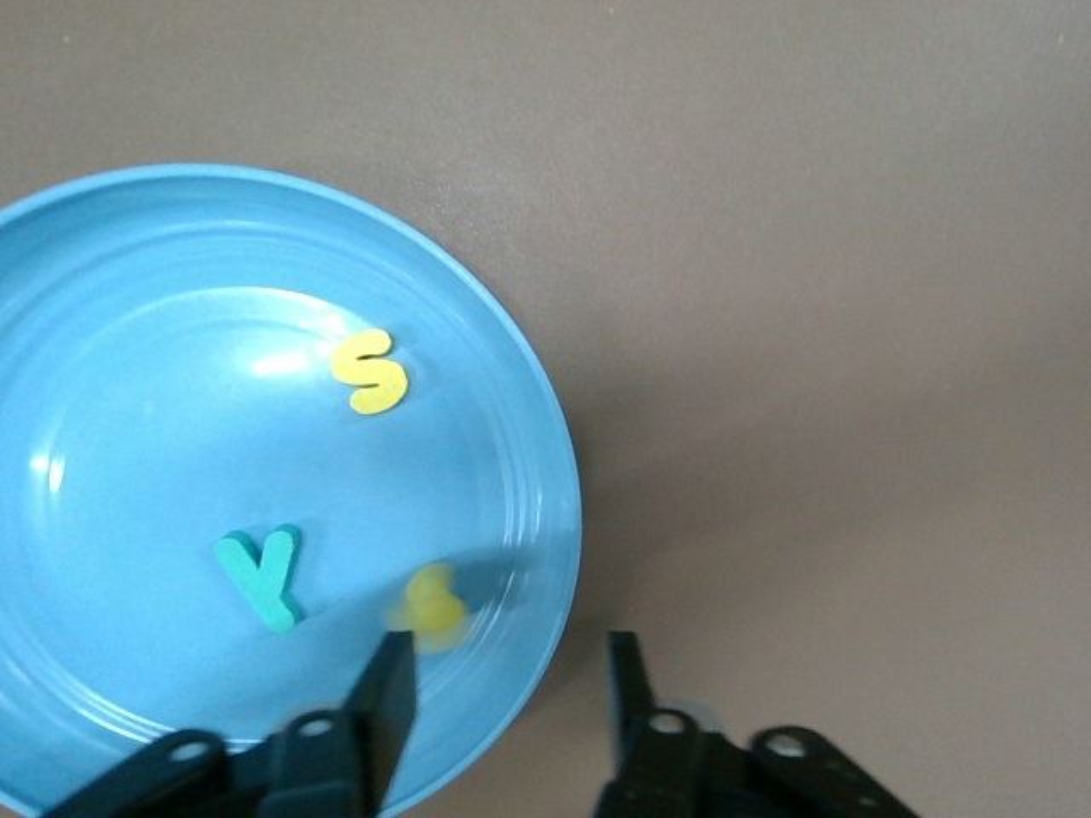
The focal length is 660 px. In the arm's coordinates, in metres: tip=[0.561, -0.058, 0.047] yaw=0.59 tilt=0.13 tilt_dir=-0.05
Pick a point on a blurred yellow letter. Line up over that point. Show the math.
Blurred yellow letter: at (435, 607)
Where the gripper would land: (503, 597)
Gap right in the picture ≈ -0.022 m
Gap up in the picture ≈ -0.004 m
Picture right, in the arm's axes = (cos(yaw), sin(yaw)) = (cos(0.59), sin(0.59)) = (0.831, 0.556)
Picture up, in the arm's axes = (-sin(yaw), cos(yaw)) = (-0.556, 0.831)
Move = gap right × picture right + gap up × picture up = -0.022 × (0.831, 0.556) + (-0.004) × (-0.556, 0.831) = (-0.016, -0.016) m
Goal = tip + move = (0.561, -0.058) + (-0.016, -0.016) = (0.545, -0.074) m
Distance to move = √((-0.016)² + (-0.016)²) = 0.023 m
Already lined up (within 0.02 m)? 0.023 ≥ 0.02, so no
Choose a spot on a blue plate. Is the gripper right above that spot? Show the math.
Blue plate: at (103, 307)
Where the gripper would land: (503, 597)
Gap right in the picture ≈ -0.110 m
Gap up in the picture ≈ 0.091 m
Picture right, in the arm's axes = (cos(yaw), sin(yaw)) = (cos(0.59), sin(0.59)) = (0.831, 0.556)
Picture up, in the arm's axes = (-sin(yaw), cos(yaw)) = (-0.556, 0.831)
Move = gap right × picture right + gap up × picture up = -0.110 × (0.831, 0.556) + 0.091 × (-0.556, 0.831) = (-0.142, 0.014) m
Goal = tip + move = (0.561, -0.058) + (-0.142, 0.014) = (0.419, -0.044) m
Distance to move = √((-0.142)² + 0.014²) = 0.143 m
Lined up (within 0.02 m)? 0.143 ≥ 0.02, so no
